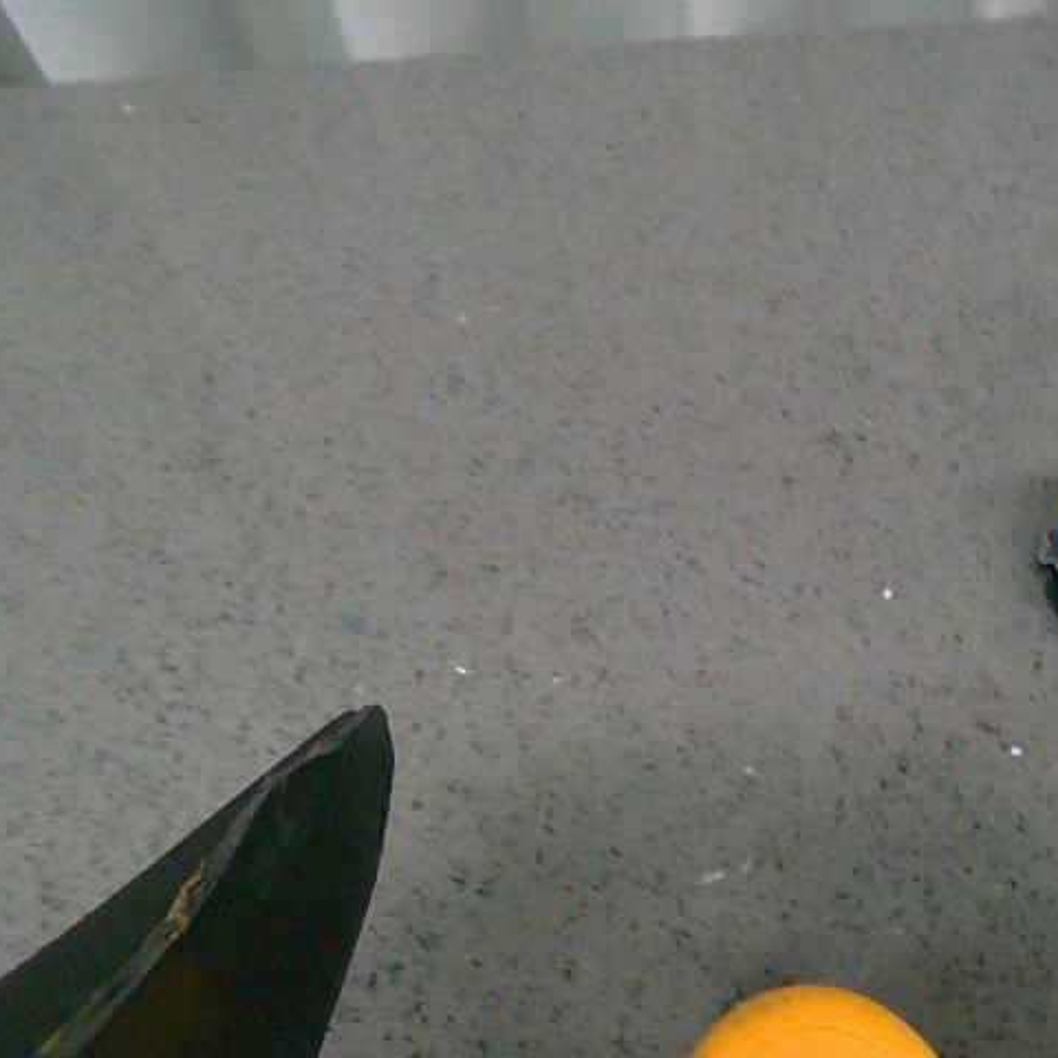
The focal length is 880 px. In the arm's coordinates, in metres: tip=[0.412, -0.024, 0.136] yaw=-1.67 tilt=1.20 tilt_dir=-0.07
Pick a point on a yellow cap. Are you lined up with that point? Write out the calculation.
Yellow cap: pixel (814, 1028)
Where the gripper would land if lowered vertically: (720, 948)
Gap right in the picture ≈ 0.010 m
Gap up in the picture ≈ -0.027 m
Picture right, in the arm's axes = (cos(yaw), sin(yaw)) = (cos(-1.67), sin(-1.67)) = (-0.099, -0.995)
Picture up, in the arm's axes = (-sin(yaw), cos(yaw)) = (0.995, -0.099)
Move = gap right × picture right + gap up × picture up = 0.010 × (-0.099, -0.995) + (-0.027) × (0.995, -0.099) = (-0.028, -0.007) m
Goal = tip + move = (0.412, -0.024) + (-0.028, -0.007) = (0.384, -0.031) m
Length of the move = √((-0.028)² + (-0.007)²) = 0.029 m
Lined up (within 0.02 m)? 0.029 ≥ 0.02, so no
